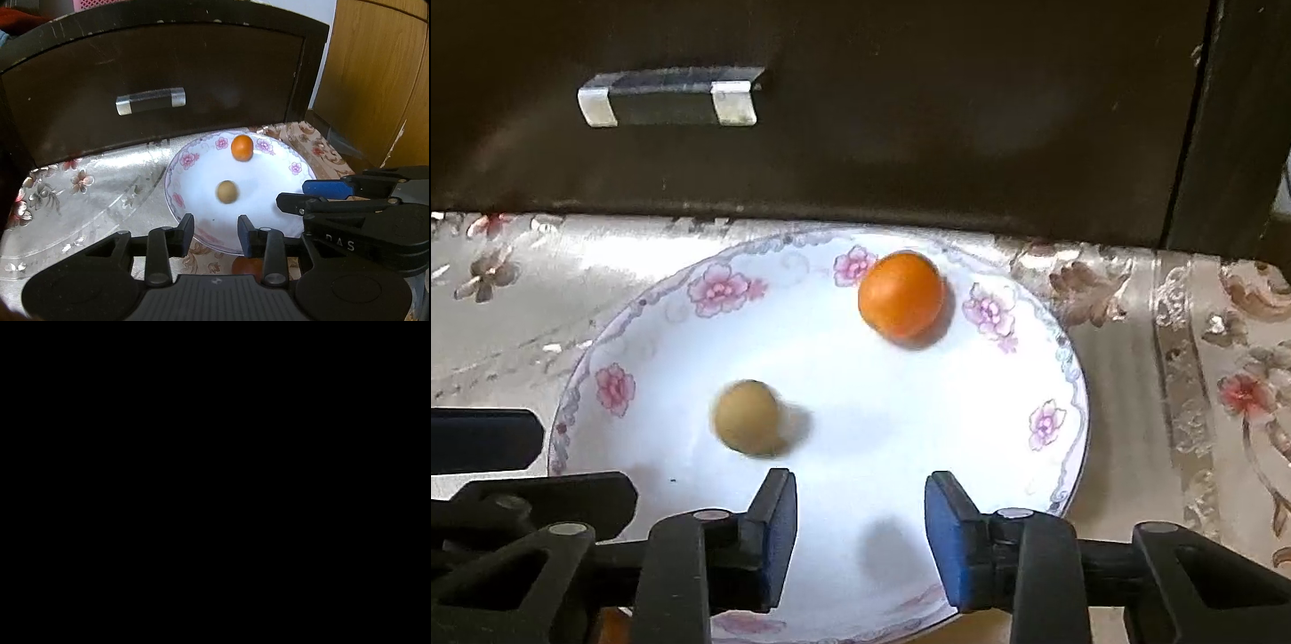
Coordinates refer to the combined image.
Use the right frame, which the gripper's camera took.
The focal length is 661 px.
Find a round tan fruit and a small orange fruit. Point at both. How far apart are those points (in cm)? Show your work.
Round tan fruit: pixel (748, 417), depth ~ 23.0 cm
Small orange fruit: pixel (902, 292), depth ~ 24.8 cm
Gap across the image ~ 7.2 cm
Depth gap = 24.8 - 23.0 = 1.8 cm
Total distance = sqrt(gap across the image**2 + depth gap**2) = sqrt(7.2**2 + 1.8**2) = 7.4 cm
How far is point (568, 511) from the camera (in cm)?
14.5
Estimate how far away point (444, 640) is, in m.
0.054
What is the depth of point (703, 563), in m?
0.081
